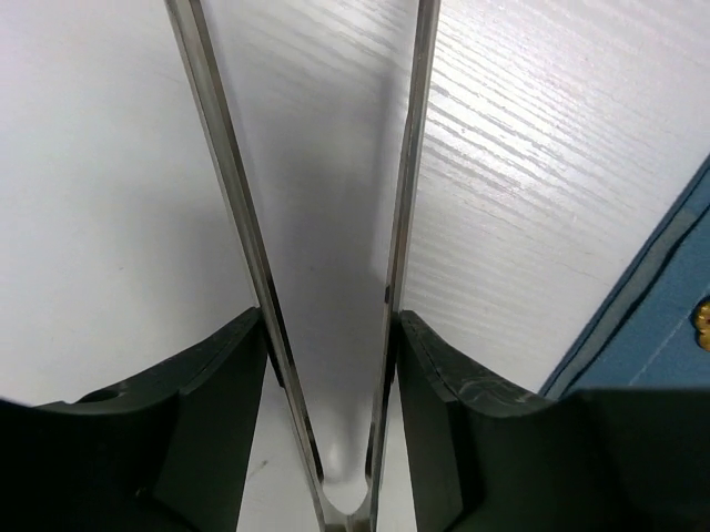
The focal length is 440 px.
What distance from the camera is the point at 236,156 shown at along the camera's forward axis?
0.142 meters

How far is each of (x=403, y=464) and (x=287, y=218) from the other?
0.116m

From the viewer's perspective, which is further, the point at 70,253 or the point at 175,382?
the point at 70,253

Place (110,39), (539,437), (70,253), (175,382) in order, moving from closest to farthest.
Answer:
(539,437)
(175,382)
(110,39)
(70,253)

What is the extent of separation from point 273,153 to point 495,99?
0.235 ft

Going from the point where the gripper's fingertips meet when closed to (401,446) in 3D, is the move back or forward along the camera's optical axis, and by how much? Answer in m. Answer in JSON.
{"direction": "forward", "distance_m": 0.033}

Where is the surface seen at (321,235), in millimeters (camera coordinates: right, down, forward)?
(-9, -12, 150)

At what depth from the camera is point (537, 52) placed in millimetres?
129

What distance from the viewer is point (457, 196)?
144mm

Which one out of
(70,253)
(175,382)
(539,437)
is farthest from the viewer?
(70,253)

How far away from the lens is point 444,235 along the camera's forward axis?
149 mm

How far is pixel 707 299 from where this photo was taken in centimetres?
15.3

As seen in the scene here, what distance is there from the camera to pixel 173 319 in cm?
16.3

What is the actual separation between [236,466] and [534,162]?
0.413ft

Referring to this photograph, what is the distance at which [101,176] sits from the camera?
0.146 metres

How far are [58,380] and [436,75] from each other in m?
0.183

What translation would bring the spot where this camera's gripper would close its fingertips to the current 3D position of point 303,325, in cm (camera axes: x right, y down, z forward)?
(-1.1, 0.4, 1.3)

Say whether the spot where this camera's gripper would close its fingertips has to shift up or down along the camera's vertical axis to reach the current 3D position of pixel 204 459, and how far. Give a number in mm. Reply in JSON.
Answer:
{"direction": "down", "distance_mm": 21}

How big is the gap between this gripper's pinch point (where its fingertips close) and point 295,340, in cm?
2.3

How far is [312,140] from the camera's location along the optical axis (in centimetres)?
14.0

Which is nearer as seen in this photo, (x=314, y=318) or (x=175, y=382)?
(x=175, y=382)

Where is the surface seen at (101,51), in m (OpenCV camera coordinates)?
(-0.076, -0.067, 0.133)

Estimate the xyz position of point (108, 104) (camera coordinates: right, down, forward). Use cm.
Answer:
(-7.6, -5.3, 13.8)

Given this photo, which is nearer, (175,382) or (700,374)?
(175,382)

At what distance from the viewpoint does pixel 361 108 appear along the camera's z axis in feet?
0.446

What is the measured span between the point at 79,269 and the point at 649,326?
20.9 centimetres

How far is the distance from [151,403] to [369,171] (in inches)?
3.89
